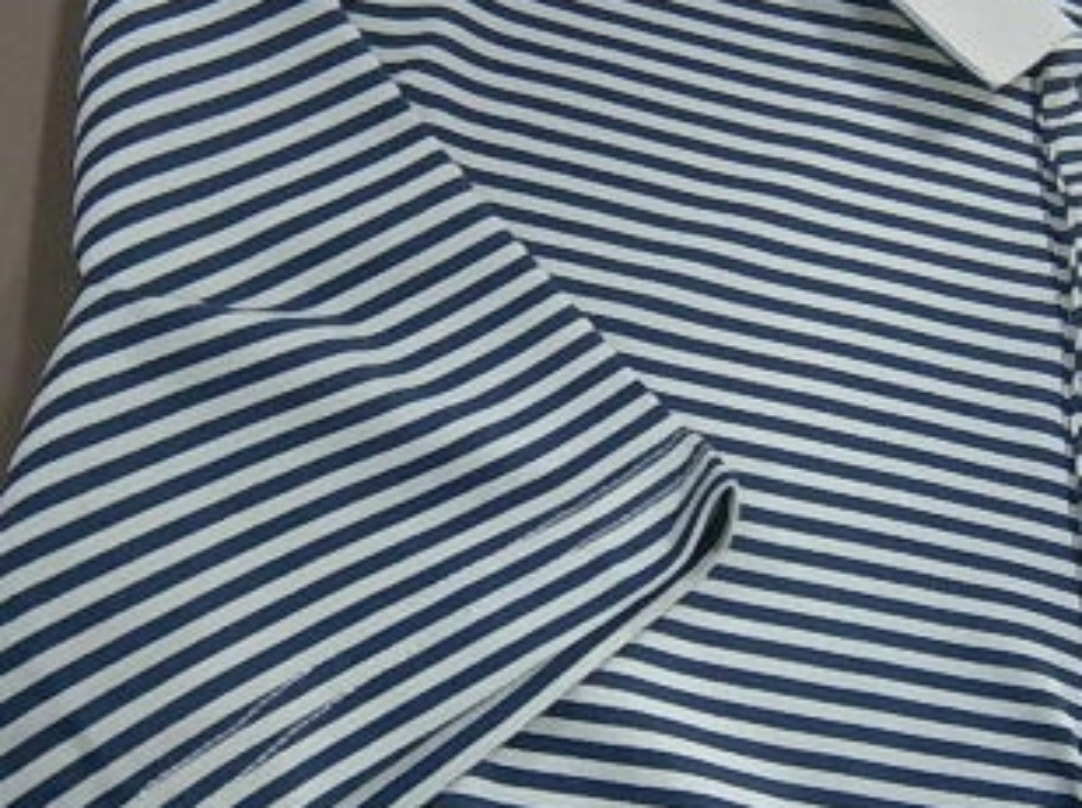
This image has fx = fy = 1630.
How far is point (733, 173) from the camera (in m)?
0.327
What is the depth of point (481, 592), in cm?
27.6
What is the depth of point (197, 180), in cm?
28.4
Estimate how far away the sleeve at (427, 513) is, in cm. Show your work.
Real size ≈ 11.9 cm
Edges: (22, 425), (703, 574)
Size in the image = √((703 − 22)² + (574 − 425)²) = 697 px
Depth = focal length × real size ÷ size in the image = 1630 × 11.9 ÷ 697 = 27.8 cm
